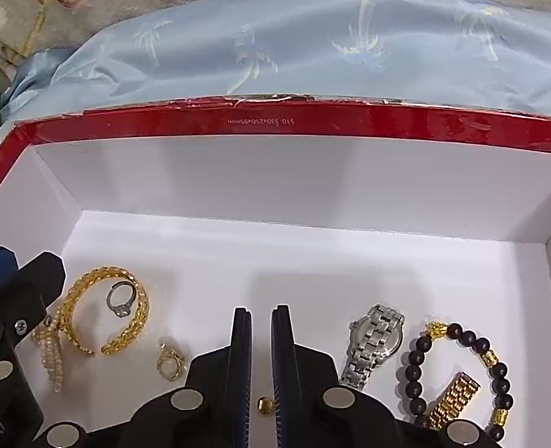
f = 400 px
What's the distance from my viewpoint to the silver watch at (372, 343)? 182 mm
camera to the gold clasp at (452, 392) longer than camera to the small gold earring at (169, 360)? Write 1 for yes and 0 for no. 0
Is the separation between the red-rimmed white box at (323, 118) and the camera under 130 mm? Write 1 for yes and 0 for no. 0
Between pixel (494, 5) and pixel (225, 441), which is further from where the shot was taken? pixel (494, 5)
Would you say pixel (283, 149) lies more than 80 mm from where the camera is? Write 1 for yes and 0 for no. 1
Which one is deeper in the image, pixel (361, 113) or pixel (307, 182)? pixel (307, 182)
